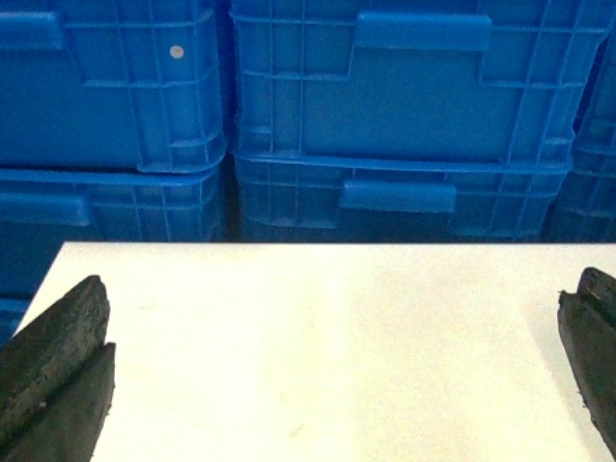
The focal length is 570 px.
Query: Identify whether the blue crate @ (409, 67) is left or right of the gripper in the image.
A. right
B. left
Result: A
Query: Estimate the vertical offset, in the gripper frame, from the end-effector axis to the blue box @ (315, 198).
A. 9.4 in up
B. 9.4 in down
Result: B
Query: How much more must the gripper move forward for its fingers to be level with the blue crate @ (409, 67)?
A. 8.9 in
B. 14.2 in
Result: B
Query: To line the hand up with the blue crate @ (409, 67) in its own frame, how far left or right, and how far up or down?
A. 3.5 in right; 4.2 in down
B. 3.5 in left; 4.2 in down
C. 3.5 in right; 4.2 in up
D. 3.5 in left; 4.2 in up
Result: A
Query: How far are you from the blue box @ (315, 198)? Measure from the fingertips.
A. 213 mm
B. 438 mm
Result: B
